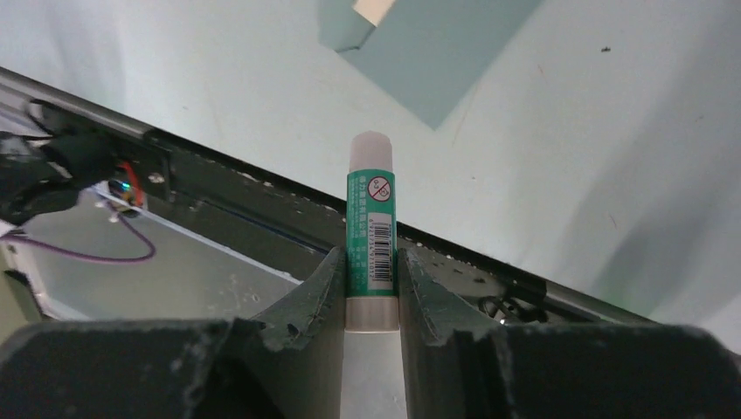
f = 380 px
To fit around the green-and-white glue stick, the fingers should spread 0.7 in.
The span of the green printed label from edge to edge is 0.7 in.
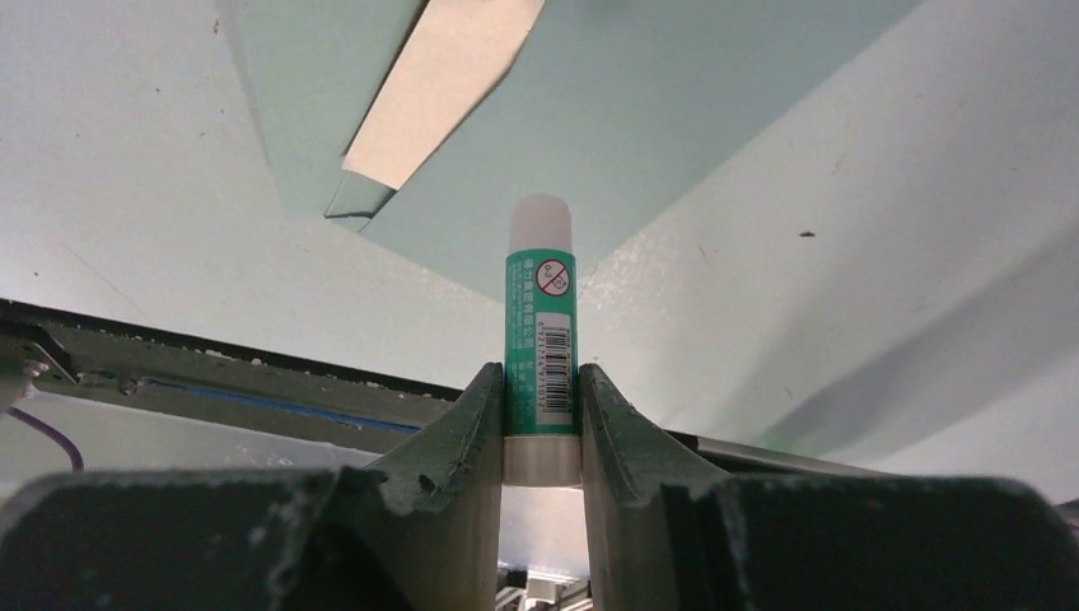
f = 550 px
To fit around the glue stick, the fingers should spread 0.7 in.
